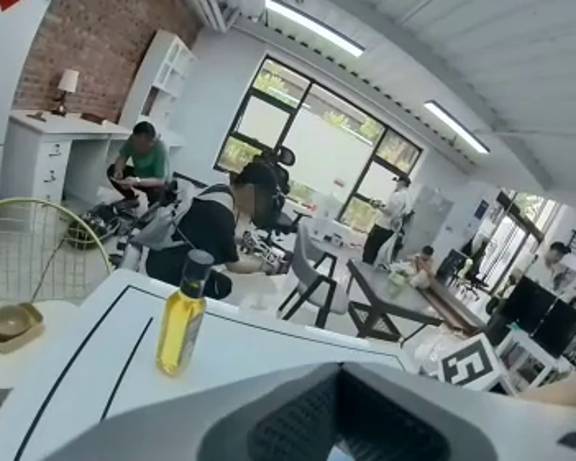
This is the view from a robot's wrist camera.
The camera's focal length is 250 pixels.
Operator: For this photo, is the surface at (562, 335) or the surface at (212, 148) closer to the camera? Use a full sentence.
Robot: Looking at the surface at (562, 335) and the surface at (212, 148), the camera sits closer to the surface at (562, 335).
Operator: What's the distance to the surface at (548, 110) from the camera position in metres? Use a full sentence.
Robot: The distance between the lens and the surface at (548, 110) is 1.54 m.
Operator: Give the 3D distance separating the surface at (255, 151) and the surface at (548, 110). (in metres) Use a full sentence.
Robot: The distance from the surface at (255, 151) to the surface at (548, 110) is 4.30 m.
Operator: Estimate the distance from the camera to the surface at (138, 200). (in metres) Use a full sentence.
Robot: The camera sees the surface at (138, 200) at a depth of 2.53 m.
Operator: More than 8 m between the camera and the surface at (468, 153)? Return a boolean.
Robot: False
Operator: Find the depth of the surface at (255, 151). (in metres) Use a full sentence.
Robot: Along the camera's viewing axis, the surface at (255, 151) is 4.44 m out.
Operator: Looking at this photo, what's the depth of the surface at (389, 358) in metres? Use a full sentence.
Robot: The estimated depth of the surface at (389, 358) from the camera is 0.61 m.
